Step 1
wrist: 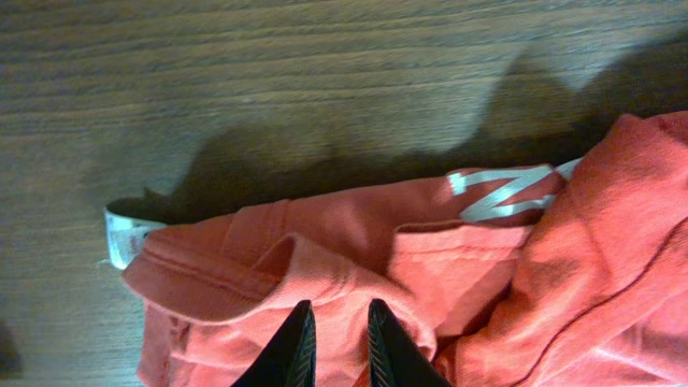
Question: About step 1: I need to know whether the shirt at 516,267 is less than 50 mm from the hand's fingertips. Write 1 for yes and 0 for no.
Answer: 0

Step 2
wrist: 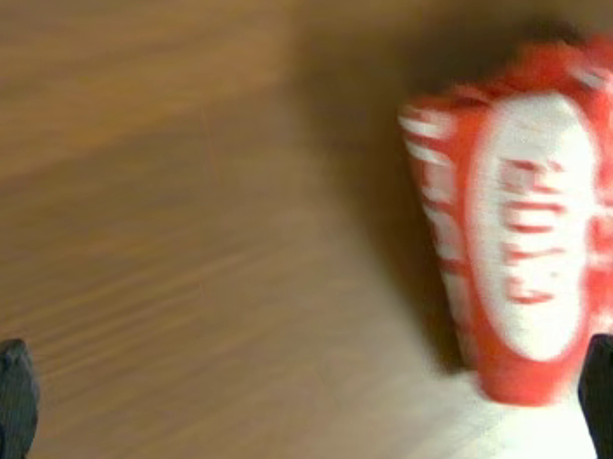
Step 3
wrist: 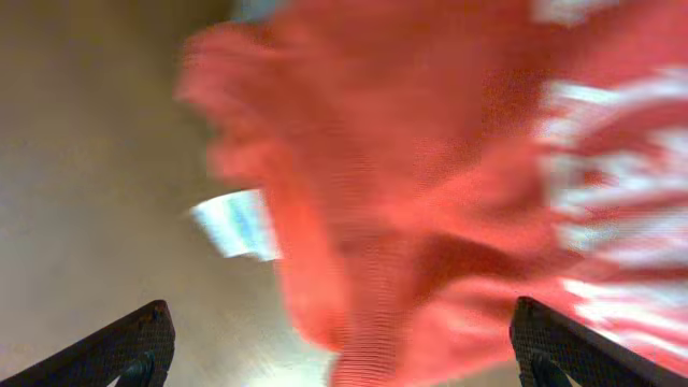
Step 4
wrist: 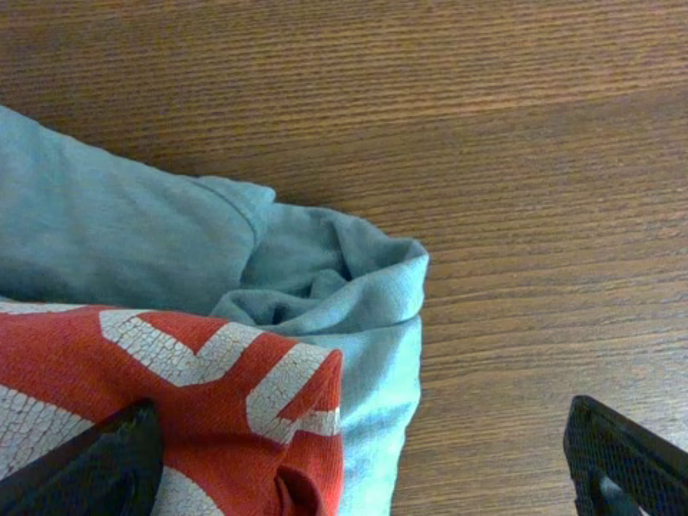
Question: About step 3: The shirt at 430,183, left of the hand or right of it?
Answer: right

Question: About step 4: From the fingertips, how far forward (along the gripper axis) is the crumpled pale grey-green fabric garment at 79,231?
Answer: 56 mm

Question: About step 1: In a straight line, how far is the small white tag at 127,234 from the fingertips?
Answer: 122 mm

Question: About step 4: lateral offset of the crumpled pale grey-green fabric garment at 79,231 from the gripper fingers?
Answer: left: 85 mm

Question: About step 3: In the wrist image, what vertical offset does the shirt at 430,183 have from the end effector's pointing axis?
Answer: up: 10 mm

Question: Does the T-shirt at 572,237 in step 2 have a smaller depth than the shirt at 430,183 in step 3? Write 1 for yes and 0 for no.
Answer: 0

